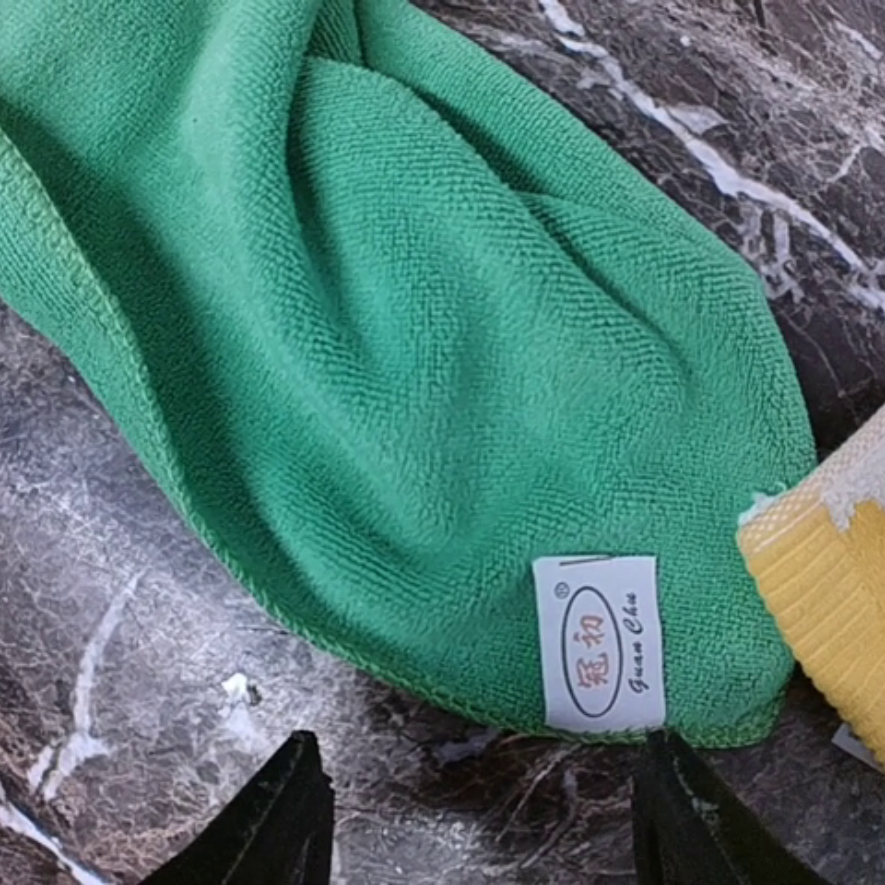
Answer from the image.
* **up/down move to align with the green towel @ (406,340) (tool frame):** 56 mm up.
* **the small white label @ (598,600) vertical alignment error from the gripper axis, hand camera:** 10 mm up.
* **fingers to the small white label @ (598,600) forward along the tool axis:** 31 mm.
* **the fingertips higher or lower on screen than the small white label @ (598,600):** Lower.
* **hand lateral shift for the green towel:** 14 mm to the left.
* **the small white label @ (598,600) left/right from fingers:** 22 mm to the right.
